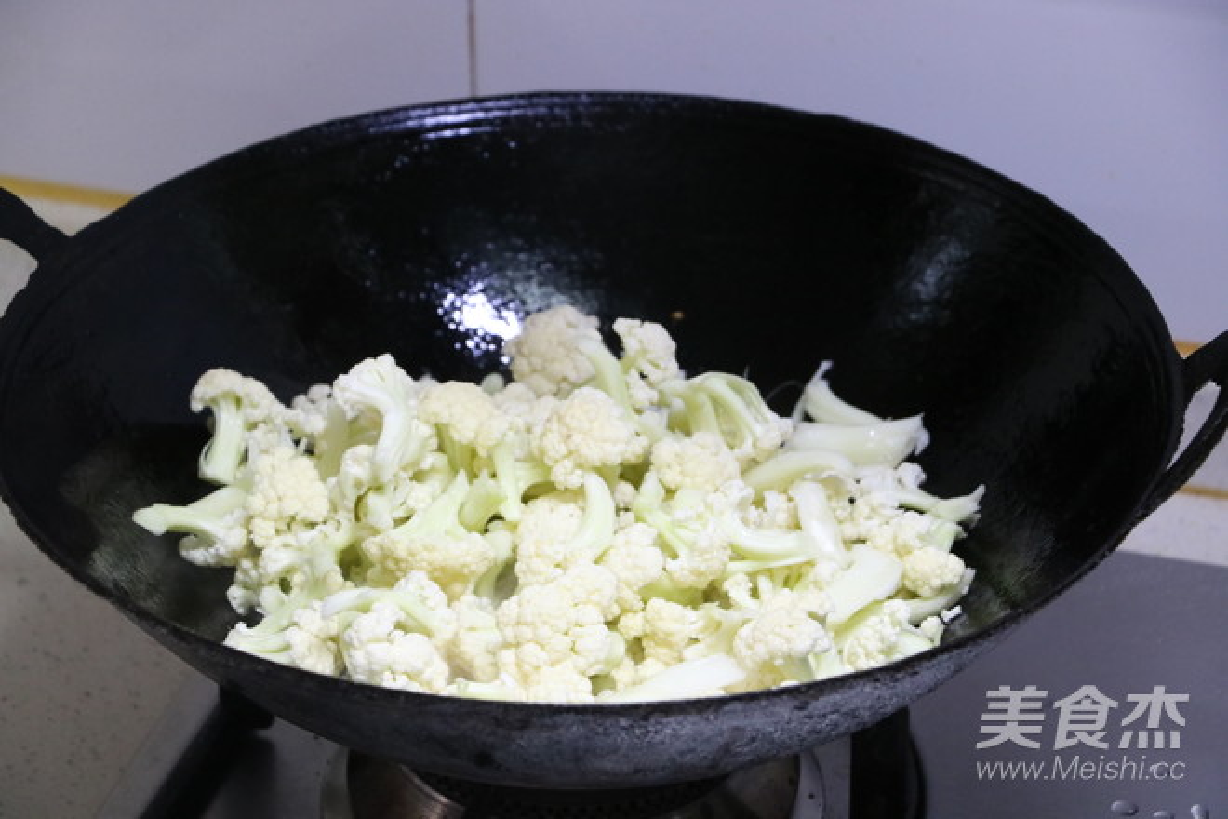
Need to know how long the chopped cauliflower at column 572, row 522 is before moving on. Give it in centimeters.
24.6 centimeters
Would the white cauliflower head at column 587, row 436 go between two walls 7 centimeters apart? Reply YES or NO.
YES
